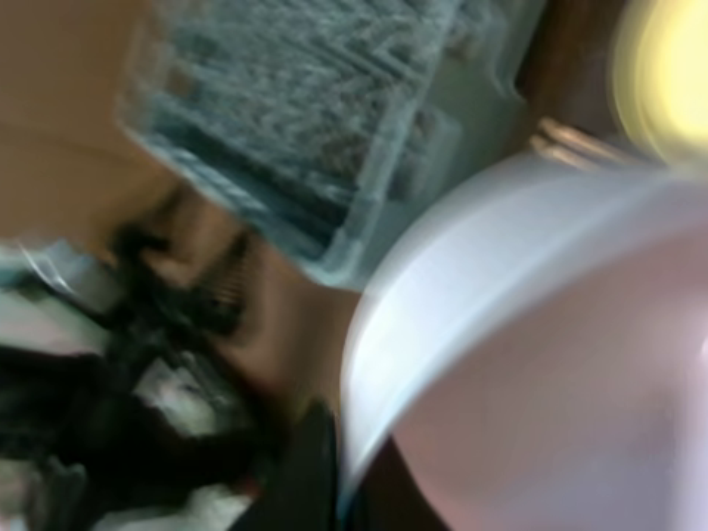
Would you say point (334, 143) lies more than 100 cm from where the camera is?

No.

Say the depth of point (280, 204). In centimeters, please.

47.6 cm.

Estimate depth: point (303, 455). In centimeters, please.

6.8 cm.

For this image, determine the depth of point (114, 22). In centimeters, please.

71.6 cm.

